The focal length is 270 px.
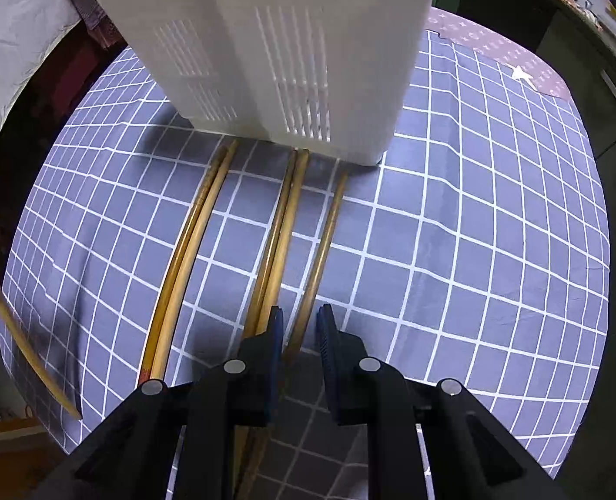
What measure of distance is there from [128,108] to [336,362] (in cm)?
26.7

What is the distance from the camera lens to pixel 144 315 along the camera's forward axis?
0.137 metres

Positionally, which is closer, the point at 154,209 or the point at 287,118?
the point at 287,118

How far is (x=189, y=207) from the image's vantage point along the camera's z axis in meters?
0.150

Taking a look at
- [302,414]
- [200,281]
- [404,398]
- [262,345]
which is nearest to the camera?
[404,398]

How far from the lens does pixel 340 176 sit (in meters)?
0.146

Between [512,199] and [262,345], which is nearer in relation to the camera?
[262,345]

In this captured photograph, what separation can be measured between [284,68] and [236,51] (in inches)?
0.84

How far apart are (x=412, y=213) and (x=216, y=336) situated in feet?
0.408

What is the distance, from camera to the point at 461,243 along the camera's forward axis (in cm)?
13.3

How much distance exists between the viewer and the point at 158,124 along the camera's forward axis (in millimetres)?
172

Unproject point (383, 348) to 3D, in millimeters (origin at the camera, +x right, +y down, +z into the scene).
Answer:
(38, 49, 123)

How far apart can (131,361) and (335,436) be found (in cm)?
12.8

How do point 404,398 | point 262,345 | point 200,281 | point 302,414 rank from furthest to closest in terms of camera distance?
point 200,281 > point 302,414 > point 262,345 > point 404,398

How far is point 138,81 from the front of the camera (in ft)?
0.642

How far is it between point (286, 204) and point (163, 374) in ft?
0.399

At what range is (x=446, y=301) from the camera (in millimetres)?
126

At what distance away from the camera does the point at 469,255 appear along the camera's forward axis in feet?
0.429

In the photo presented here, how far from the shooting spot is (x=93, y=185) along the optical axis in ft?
0.543

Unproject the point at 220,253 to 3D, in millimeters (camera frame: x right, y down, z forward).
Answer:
(-48, 2, 142)

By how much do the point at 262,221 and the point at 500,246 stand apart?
0.463 feet

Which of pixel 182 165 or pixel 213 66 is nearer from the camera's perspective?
pixel 213 66

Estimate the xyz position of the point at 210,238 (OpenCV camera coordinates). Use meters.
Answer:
(-0.055, -0.007, 0.145)
